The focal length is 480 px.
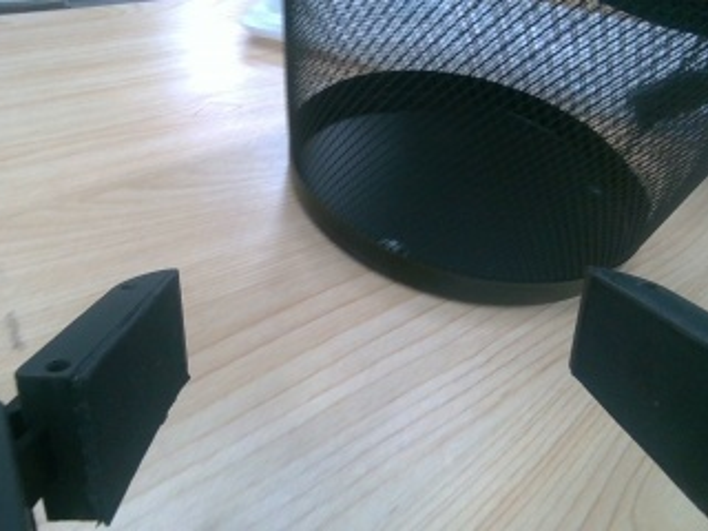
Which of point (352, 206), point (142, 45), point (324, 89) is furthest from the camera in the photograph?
point (142, 45)

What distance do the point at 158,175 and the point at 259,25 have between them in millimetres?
216

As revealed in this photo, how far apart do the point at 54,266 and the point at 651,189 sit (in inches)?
9.43

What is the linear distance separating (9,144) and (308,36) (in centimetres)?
17.0

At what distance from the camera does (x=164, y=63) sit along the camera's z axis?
0.32 m

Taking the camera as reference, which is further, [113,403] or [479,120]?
[479,120]

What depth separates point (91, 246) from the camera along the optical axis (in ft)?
0.65

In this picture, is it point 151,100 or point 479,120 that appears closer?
point 479,120

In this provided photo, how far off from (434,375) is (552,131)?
0.319 ft

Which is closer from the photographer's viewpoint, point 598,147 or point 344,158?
point 598,147

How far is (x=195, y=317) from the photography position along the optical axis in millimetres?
184

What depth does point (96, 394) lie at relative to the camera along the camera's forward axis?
0.06 metres

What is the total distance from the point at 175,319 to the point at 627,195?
17.5 centimetres

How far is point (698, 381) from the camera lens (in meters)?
0.07

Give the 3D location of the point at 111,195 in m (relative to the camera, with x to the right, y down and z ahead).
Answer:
(-0.115, -0.033, 0.222)

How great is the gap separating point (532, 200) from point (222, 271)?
0.13 metres

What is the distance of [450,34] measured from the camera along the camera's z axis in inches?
6.24

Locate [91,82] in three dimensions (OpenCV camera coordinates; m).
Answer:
(-0.164, -0.114, 0.290)

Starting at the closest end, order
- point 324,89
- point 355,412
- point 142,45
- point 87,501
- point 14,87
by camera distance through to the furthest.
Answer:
point 87,501, point 355,412, point 324,89, point 14,87, point 142,45

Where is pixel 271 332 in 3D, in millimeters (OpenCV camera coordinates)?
(-32, 26, 184)

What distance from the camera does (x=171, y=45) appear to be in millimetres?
341

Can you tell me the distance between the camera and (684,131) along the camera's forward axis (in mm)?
173

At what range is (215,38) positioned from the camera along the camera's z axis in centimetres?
36.0
